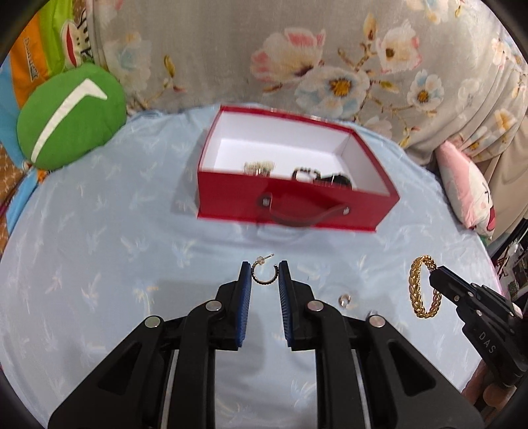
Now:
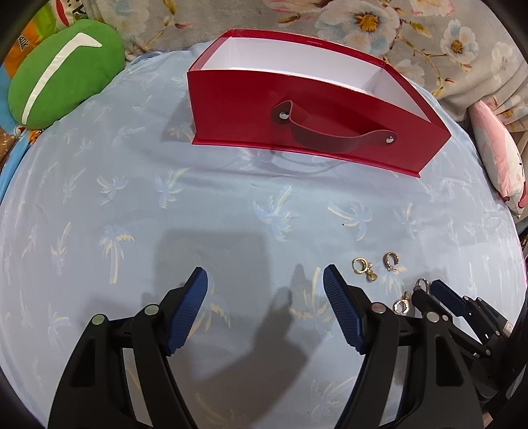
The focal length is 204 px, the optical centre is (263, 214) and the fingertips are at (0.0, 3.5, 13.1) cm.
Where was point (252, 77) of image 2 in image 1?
[244, 179]
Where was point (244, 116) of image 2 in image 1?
[237, 202]
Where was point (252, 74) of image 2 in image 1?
[244, 177]
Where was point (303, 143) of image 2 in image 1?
[279, 221]
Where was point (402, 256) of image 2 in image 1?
[354, 296]
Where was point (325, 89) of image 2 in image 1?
[295, 185]
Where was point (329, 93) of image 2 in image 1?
[298, 186]
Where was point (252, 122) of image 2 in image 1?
[242, 206]
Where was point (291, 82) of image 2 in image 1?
[271, 181]
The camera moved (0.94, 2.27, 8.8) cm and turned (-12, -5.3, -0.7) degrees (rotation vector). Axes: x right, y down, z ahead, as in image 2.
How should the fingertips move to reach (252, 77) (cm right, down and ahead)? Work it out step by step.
Match in image 1: (244, 179)
Lens distortion: too large to triangulate
Depth by eye: about 15.0 cm
Right of the camera: about -1.0 cm
Down from the camera: about -12.1 cm
Offset = (right, down, depth) - fingertips = (-1.0, -12.1, 15.0) - (0.0, 3.5, 13.1) = (-1.0, -15.6, 1.9) cm
Is that point where the fingertips would close? no
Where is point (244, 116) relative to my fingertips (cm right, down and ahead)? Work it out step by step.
Match in image 1: (237, 202)
Lens distortion: too large to triangulate
Depth by eye: about 19.0 cm
Right of the camera: about -2.0 cm
Down from the camera: about -10.0 cm
Offset = (right, down, depth) - fingertips = (-2.0, -10.0, 19.0) - (0.0, 3.5, 13.1) = (-2.0, -13.5, 5.9) cm
Is that point where the fingertips would close? no
